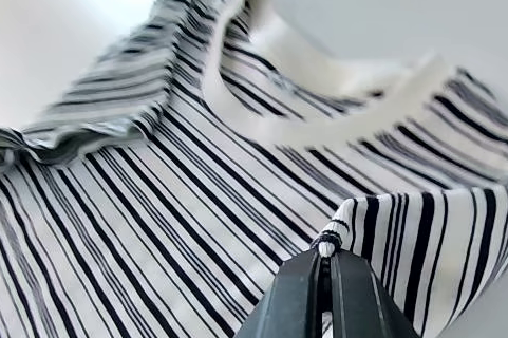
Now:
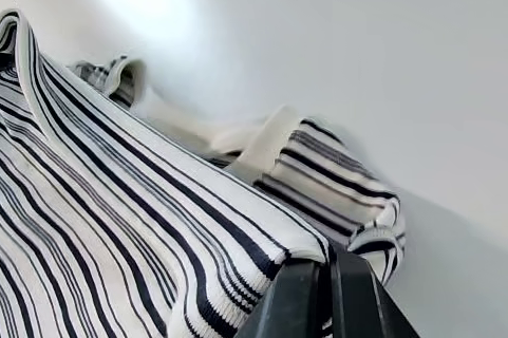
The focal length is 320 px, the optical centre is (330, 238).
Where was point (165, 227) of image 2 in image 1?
[188, 227]
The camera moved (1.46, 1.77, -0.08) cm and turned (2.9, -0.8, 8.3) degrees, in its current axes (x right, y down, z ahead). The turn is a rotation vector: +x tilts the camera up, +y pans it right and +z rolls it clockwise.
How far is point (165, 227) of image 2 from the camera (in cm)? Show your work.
Match in image 1: (188, 227)
Lens distortion: small
Corrected for the turn = (188, 227) rotated by (-2.9, 0.8, -8.3) degrees = (194, 263)
Shift in y = 263 - 227 = 36 px
Pixels from centre = 263 - 238 = 25 px
Depth = (focal length × move down - pixels from centre × move ahead) / shift = (320 × 1.77 - 25 × (-0.08)) / 36 = (566.4 - (-2)) / 36 = 568.4 / 36 = 15.8 cm
